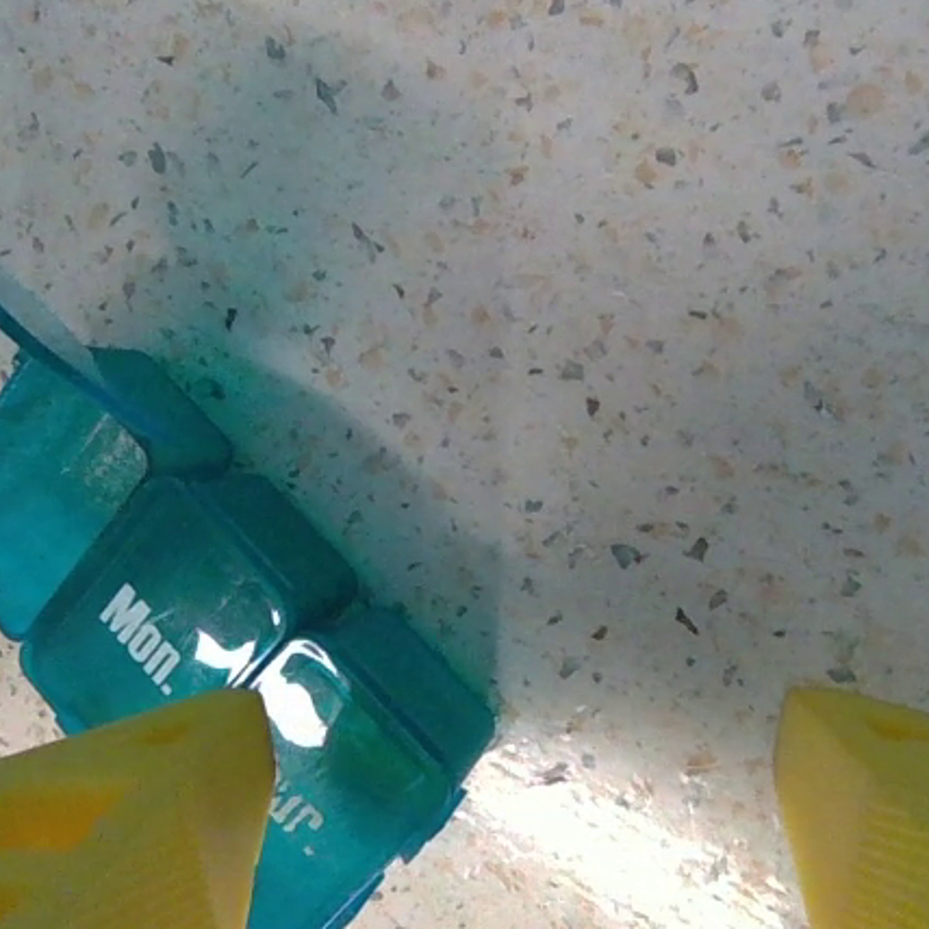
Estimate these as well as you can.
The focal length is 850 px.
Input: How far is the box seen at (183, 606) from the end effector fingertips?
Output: About 5.0 centimetres.
